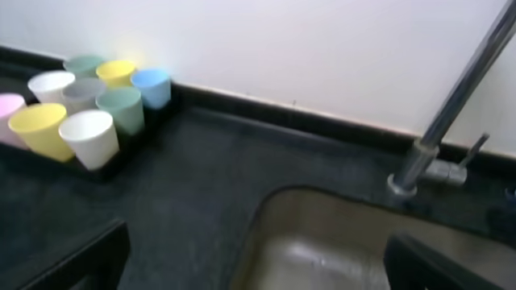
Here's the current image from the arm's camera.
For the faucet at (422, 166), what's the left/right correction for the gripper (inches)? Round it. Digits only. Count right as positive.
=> +10
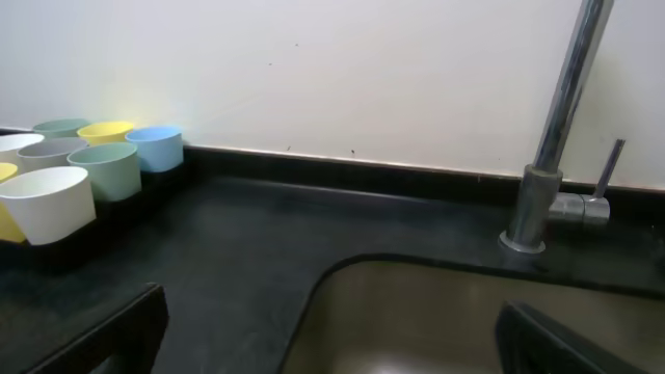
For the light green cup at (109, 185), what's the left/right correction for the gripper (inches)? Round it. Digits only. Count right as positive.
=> -11
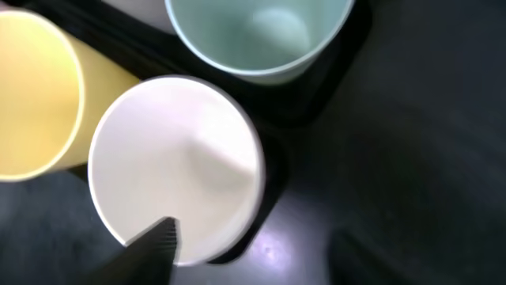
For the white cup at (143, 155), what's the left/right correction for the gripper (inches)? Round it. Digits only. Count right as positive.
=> -2
